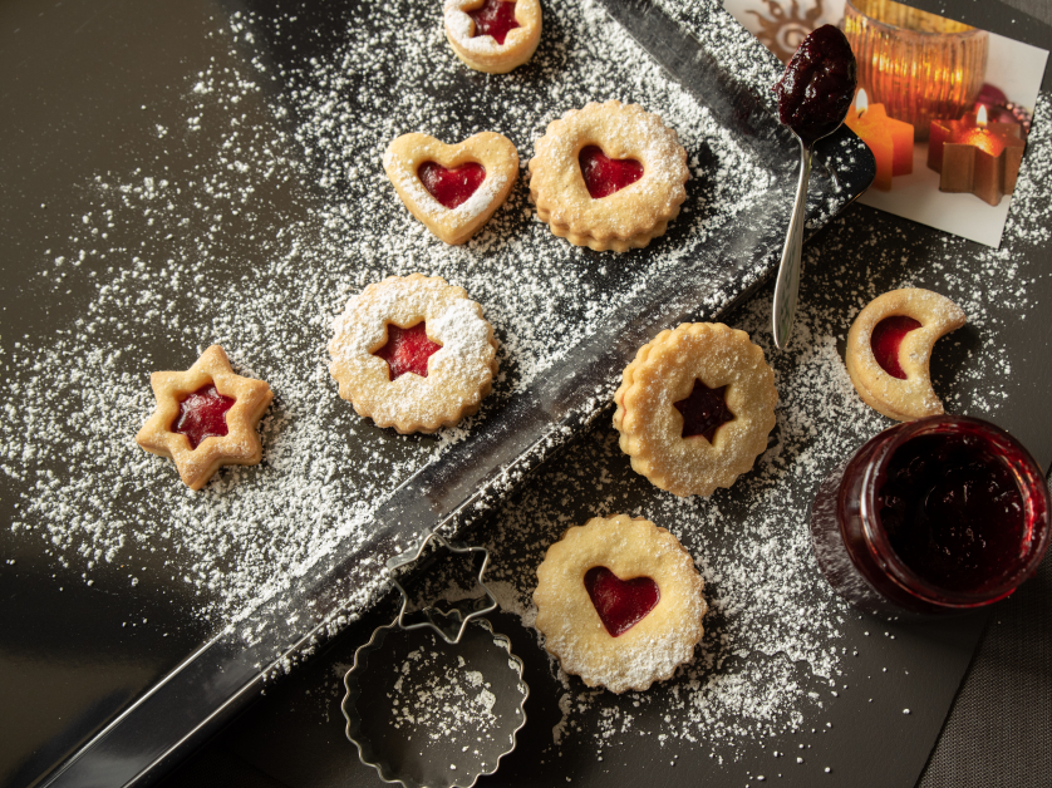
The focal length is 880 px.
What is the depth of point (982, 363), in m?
0.333
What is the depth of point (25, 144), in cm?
34.8
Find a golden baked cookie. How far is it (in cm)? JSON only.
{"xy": [696, 408], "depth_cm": 30.9}
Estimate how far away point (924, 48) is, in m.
0.352
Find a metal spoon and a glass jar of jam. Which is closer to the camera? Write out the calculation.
Metal spoon: pixel (809, 123), depth ≈ 31.5 cm
Glass jar of jam: pixel (933, 518), depth ≈ 27.4 cm
Compare the depths: 27.4 < 31.5
Closer to the camera: glass jar of jam
